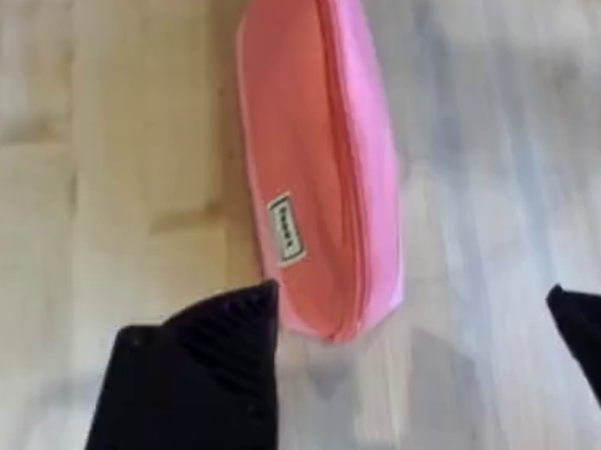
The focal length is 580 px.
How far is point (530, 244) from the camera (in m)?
0.37
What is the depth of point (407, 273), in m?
0.36
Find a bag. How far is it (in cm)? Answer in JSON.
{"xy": [313, 101], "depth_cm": 28.6}
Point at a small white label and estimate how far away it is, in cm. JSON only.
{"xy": [281, 211], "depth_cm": 31.3}
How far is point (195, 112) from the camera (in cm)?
38.0
